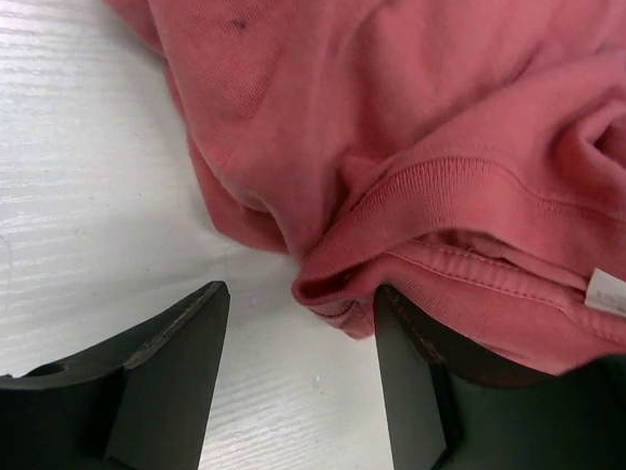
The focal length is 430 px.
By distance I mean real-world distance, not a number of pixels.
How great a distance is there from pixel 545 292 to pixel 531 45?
2.95 inches

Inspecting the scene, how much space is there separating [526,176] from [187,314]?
104mm

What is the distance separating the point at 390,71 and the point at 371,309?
7.6 centimetres

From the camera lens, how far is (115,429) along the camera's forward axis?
6.6 cm

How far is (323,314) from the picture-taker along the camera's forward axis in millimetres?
151

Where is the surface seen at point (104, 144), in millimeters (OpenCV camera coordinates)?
(-66, -29, 134)

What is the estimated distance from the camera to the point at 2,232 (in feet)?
0.412

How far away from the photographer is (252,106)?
11.1cm

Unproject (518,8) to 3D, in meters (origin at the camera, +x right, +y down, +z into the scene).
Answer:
(0.059, -0.065, 0.121)

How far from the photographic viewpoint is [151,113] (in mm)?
139

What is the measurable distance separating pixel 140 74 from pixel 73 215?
0.163 ft

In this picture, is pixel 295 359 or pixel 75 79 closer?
pixel 75 79

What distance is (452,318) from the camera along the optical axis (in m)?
0.135

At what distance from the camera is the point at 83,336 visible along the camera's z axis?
0.141 m

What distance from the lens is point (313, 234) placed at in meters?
0.131

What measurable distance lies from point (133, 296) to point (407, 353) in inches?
3.82

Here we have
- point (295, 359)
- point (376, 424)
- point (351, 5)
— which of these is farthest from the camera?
point (376, 424)

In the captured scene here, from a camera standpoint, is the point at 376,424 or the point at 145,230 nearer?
the point at 145,230

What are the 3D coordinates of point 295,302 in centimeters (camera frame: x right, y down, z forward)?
(-0.7, 2.8, 17.7)

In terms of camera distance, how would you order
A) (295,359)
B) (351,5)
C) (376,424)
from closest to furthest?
(351,5) < (295,359) < (376,424)

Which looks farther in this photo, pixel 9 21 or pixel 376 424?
pixel 376 424

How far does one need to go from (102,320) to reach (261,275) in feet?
0.191

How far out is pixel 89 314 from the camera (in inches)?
5.54
